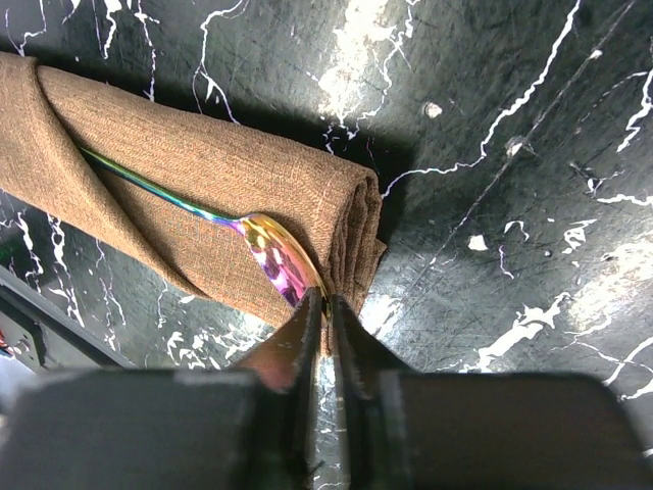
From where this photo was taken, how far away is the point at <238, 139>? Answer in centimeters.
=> 14.0 centimeters
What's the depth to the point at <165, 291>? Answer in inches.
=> 9.7 inches
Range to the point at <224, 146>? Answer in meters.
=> 0.141 meters
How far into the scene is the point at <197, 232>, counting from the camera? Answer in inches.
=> 6.7 inches
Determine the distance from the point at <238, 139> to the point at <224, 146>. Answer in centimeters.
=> 0.5 centimeters
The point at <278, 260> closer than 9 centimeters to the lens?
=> no
